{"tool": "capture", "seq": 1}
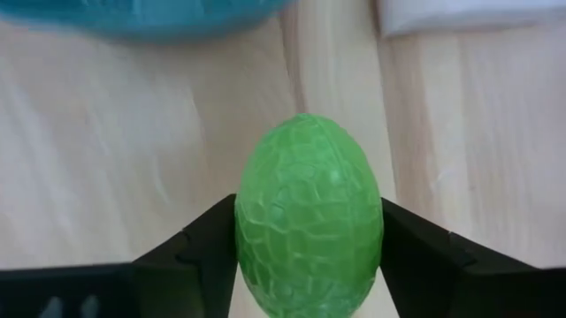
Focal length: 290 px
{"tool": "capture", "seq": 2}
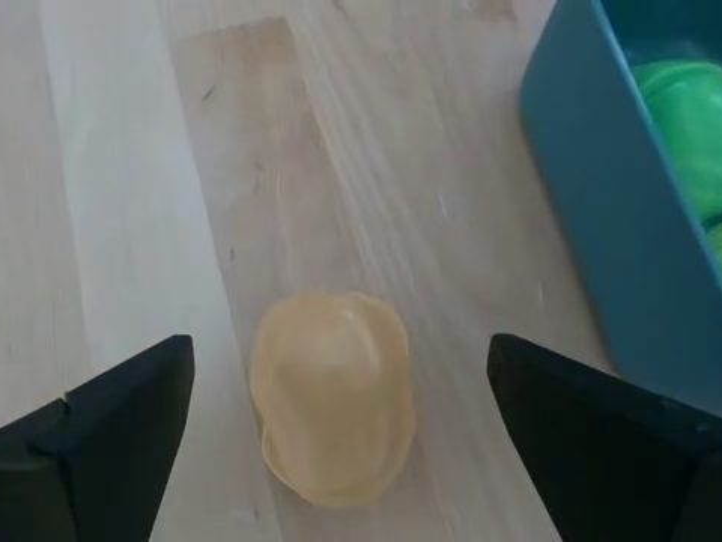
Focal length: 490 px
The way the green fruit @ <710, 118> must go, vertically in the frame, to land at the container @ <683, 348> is down.
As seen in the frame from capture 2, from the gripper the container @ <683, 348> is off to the right.
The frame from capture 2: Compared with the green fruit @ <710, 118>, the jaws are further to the left in the image.
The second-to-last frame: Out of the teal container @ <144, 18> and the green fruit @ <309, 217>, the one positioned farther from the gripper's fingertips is the teal container.
